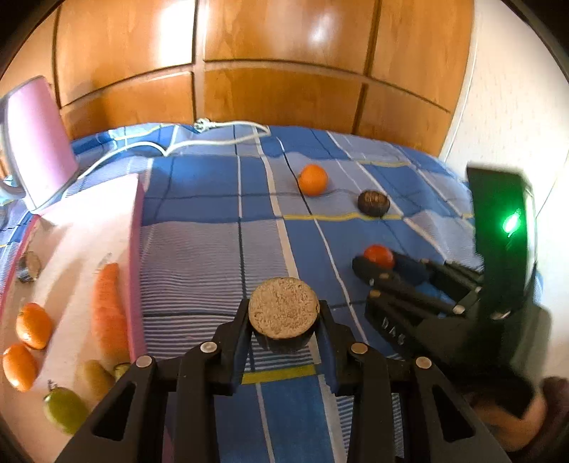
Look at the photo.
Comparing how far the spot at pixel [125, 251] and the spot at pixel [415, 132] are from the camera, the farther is the spot at pixel [415, 132].
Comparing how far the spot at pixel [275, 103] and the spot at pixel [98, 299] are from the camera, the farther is the spot at pixel [275, 103].
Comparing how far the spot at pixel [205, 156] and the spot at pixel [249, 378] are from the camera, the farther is the spot at pixel [205, 156].
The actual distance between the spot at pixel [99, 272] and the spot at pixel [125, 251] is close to four centimetres.
